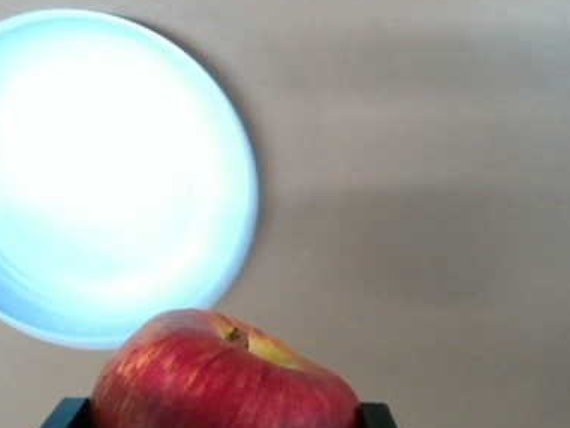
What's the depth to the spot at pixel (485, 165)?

360 mm

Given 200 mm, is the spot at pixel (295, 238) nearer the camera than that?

no

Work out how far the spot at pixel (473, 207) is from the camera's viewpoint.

367 mm

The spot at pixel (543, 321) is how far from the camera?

390 mm

